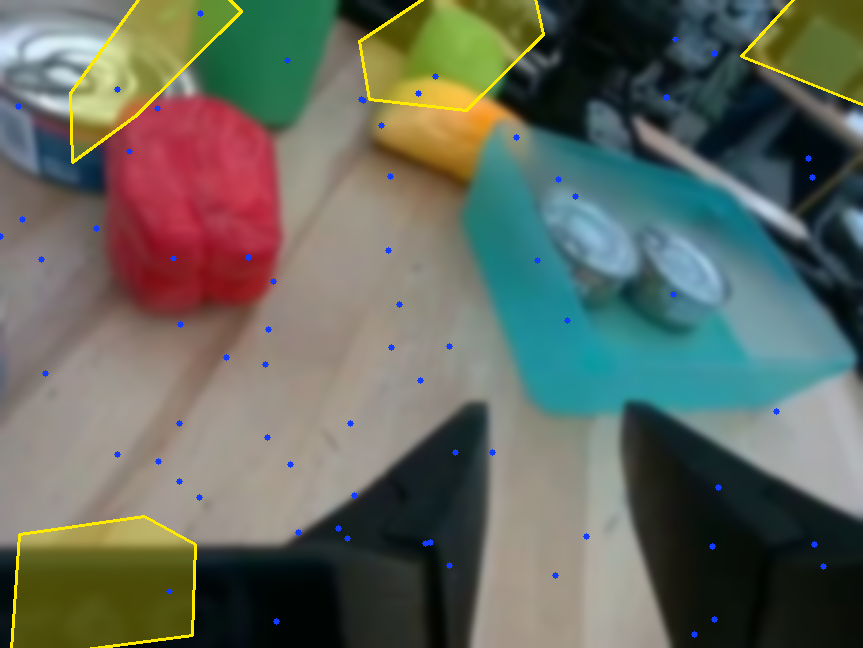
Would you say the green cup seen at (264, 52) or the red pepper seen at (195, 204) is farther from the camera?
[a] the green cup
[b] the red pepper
a

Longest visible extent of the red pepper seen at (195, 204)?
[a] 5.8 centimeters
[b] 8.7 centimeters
b

